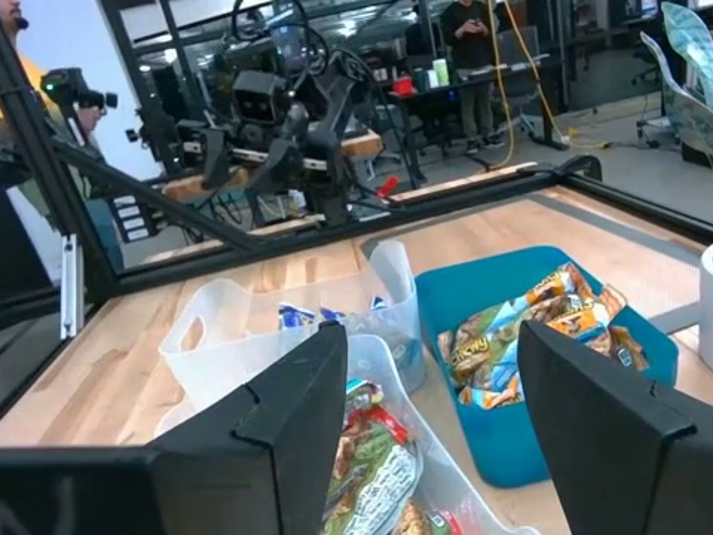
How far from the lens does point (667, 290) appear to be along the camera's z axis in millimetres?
407

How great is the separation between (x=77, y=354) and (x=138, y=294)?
167 millimetres

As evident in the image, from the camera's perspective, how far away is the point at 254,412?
0.07 metres

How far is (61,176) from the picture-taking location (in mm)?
693

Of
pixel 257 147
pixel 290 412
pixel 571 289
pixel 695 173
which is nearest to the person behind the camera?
pixel 290 412

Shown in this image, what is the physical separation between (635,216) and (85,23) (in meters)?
3.46

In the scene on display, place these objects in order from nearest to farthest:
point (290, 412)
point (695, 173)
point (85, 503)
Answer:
point (85, 503), point (290, 412), point (695, 173)

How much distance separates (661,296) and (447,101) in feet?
12.01

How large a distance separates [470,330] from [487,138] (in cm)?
387.9

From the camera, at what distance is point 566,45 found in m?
3.80

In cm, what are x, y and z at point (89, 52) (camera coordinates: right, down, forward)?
(-163.2, -132.2, 310.2)

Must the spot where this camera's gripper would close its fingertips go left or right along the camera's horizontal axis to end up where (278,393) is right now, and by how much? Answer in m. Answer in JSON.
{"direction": "left", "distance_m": 0.031}

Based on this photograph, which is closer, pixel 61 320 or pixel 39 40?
pixel 61 320

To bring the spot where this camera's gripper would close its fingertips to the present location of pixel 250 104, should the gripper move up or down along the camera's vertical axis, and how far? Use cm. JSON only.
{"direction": "up", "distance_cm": 19.9}

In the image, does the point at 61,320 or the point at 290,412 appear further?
the point at 61,320

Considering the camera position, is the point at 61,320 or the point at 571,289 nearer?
the point at 571,289

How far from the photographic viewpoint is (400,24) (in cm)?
343.8

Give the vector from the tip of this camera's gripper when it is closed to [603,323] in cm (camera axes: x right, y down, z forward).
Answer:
(13.4, 1.6, 17.9)

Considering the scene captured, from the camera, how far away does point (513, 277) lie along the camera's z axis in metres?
0.40

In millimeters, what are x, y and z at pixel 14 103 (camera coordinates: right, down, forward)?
(-438, -211, 656)

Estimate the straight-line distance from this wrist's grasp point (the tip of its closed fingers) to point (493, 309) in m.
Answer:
0.23

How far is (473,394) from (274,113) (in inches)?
15.62

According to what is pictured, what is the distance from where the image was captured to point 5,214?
2968 mm

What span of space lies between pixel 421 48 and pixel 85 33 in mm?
2173

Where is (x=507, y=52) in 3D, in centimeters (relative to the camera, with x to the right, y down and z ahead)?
(116.8, -165.6, 362.9)

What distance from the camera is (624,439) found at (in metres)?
0.06

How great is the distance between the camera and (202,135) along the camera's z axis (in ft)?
1.83
